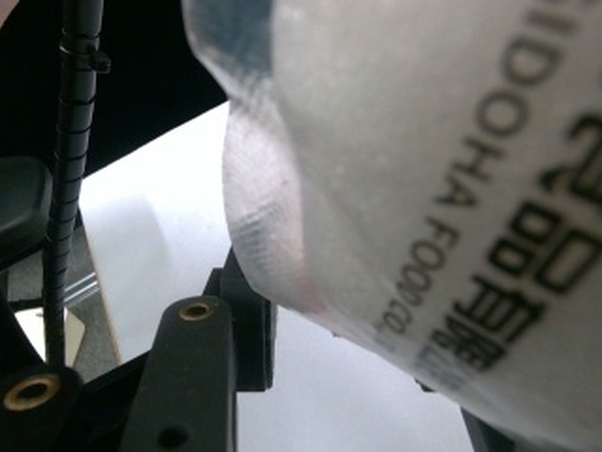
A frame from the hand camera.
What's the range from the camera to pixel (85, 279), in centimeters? about 129.0 centimeters
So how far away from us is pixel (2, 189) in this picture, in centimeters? about 24.5 centimeters
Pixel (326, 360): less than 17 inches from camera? yes
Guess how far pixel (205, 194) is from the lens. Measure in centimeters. about 32.8 centimeters
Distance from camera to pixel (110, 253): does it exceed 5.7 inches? yes
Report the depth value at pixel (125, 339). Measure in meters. about 0.259 meters
